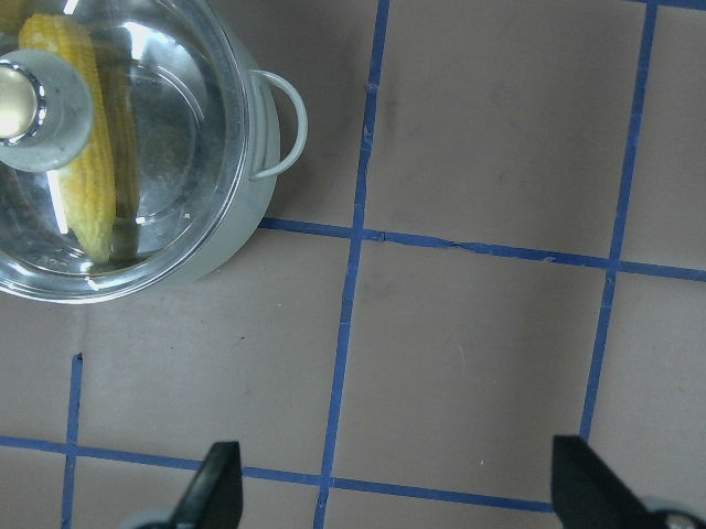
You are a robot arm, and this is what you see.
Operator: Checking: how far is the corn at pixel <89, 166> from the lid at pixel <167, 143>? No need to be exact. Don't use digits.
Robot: seven centimetres
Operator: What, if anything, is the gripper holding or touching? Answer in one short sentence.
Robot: The gripper is open and isn't holding anything.
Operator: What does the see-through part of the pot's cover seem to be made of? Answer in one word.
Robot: Glass
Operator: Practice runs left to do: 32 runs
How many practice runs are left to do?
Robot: 32 runs
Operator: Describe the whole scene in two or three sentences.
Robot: A pale round pot with a see-through lid sits at the upper left, with a yellow ear of corn visible inside. The flat greyish-brown surface around it is marked with a grid of blue lines. Two dark fingertips show at the bottom edge of the view.
